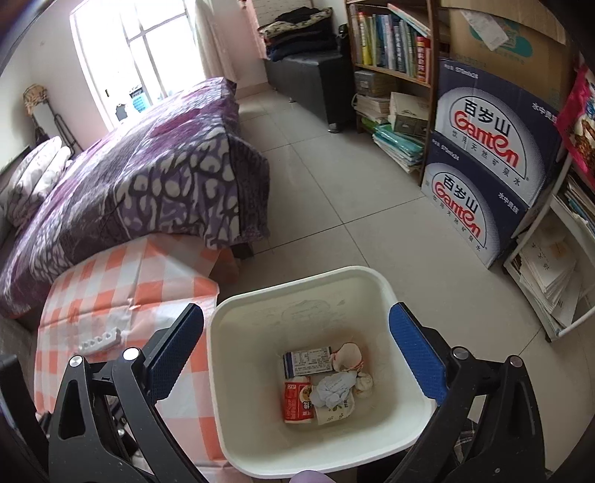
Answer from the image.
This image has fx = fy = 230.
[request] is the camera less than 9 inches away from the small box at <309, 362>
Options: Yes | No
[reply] No
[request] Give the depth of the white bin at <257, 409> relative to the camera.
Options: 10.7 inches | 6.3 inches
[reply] 10.7 inches
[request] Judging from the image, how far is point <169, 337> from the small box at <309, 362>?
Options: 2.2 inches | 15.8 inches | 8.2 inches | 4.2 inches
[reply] 15.8 inches
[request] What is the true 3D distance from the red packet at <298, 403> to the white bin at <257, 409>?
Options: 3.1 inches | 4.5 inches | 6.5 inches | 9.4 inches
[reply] 4.5 inches
